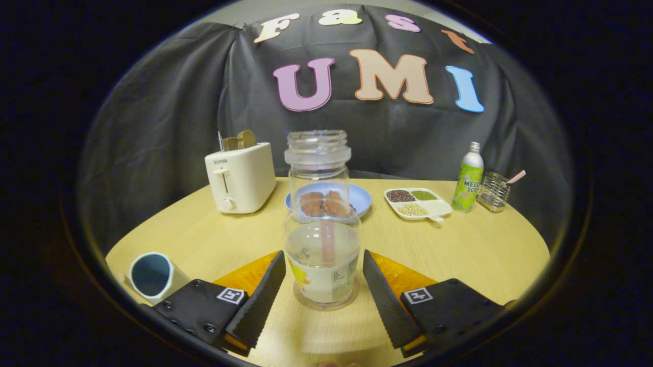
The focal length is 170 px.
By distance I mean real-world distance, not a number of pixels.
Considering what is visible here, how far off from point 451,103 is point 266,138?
0.882m

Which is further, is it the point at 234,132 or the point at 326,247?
the point at 234,132

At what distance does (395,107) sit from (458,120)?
0.960 ft

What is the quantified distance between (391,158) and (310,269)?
634 mm

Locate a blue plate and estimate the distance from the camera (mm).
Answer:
(361, 199), 386 mm

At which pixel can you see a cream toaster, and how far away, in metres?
(240, 178), 0.315 metres

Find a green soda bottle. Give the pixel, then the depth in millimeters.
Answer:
(468, 180), 279 millimeters

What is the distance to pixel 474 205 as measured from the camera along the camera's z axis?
12.76 inches

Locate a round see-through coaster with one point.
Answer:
[326,305]

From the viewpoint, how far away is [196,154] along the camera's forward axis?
0.640 m

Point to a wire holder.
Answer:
[494, 190]

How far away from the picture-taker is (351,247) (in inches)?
4.24

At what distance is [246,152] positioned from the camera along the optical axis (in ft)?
1.013

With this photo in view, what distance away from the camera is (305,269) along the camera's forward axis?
4.15 inches

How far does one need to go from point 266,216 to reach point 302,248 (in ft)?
0.897

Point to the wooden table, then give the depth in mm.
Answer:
[458,250], 208 mm

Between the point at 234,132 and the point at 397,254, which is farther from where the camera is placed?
the point at 234,132

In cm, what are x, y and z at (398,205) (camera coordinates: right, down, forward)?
(15.4, 4.2, 36.3)

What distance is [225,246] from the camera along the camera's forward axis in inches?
9.60

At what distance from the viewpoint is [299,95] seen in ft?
2.059

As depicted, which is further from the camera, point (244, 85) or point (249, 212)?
point (244, 85)

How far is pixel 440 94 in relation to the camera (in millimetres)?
463

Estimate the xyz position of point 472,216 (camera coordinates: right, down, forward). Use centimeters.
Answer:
(33.4, 7.3, 28.4)
